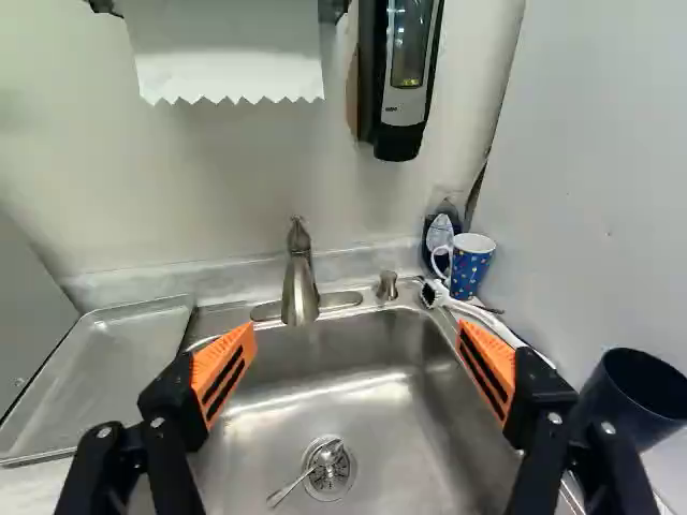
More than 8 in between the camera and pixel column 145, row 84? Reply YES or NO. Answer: YES.
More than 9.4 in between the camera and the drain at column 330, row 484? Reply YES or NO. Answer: YES.
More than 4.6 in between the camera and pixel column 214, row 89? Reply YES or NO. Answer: YES.
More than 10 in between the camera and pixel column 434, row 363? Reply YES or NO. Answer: YES.
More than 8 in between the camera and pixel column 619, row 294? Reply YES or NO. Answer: YES.
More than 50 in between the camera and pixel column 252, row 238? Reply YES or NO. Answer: NO.
